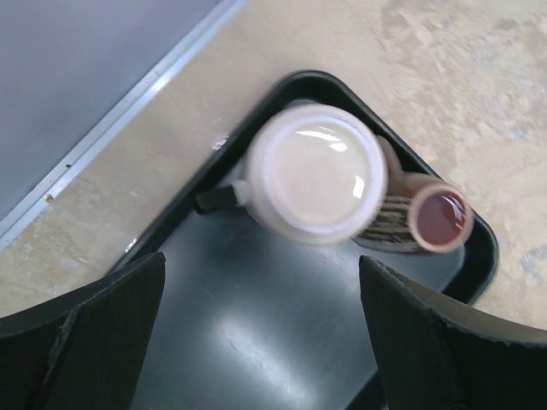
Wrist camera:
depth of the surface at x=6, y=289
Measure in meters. 0.251 m
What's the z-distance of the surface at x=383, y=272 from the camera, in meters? 0.118 m
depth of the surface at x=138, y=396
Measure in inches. 10.4 in
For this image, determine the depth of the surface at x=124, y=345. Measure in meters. 0.108 m
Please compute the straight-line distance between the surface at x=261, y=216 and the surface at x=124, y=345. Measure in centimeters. 10.2 cm
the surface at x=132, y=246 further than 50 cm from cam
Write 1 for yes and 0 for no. 0
